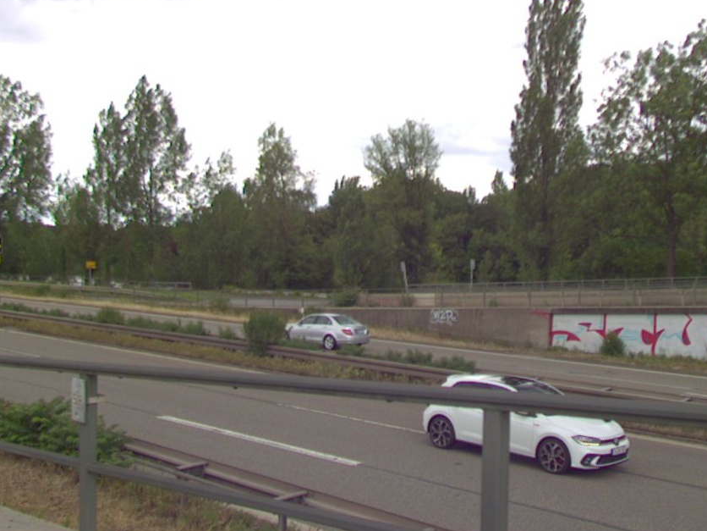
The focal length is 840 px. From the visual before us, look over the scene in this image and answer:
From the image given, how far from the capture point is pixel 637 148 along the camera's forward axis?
1594 inches

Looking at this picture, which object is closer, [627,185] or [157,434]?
[157,434]

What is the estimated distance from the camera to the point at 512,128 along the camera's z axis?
177 ft

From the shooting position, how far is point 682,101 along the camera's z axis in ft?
130

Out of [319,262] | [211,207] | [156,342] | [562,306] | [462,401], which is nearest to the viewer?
[462,401]

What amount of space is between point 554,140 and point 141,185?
1608 inches

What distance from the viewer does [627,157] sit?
136 ft

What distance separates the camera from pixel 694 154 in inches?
1833

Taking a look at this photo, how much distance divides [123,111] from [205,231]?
12969mm

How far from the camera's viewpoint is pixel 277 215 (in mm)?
67848

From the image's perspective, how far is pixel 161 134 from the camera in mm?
79634

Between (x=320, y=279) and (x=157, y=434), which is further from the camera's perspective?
(x=320, y=279)

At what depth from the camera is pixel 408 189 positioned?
2385 inches

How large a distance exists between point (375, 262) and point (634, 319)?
3803cm

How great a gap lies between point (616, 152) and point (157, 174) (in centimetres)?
4593

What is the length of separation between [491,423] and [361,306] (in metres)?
37.8

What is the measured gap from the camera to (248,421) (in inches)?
771

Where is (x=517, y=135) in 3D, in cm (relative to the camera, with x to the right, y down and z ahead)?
(1041, -801, 5386)

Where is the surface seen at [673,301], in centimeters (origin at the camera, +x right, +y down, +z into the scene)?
(1531, 165, 4009)

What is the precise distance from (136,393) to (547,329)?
2036 centimetres

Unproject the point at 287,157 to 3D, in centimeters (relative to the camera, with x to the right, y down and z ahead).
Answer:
(-546, -856, 6959)

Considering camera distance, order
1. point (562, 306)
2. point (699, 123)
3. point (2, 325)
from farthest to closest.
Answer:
point (699, 123)
point (562, 306)
point (2, 325)

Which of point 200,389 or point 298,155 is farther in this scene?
point 298,155
